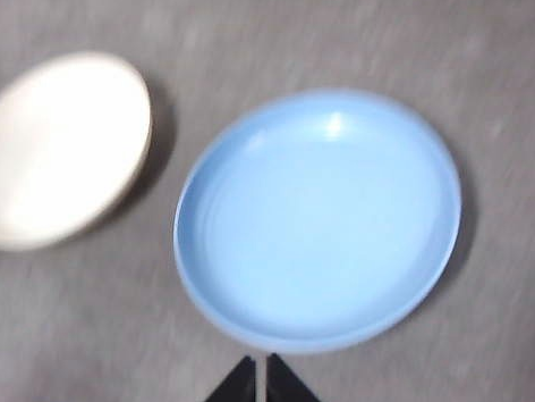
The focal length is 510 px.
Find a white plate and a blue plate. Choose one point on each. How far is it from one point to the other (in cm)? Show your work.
White plate: pixel (53, 151), depth ≈ 47.9 cm
Blue plate: pixel (319, 211), depth ≈ 37.5 cm
Difference across the image ≈ 24.4 cm
Depth difference = 47.9 - 37.5 = 10.4 cm
Total distance = sqrt(difference across the image^2 + depth difference^2) = sqrt(24.4^2 + 10.4^2) = 26.5 cm
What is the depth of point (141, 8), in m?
0.535
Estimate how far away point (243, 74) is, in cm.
45.4
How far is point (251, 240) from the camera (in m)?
0.381
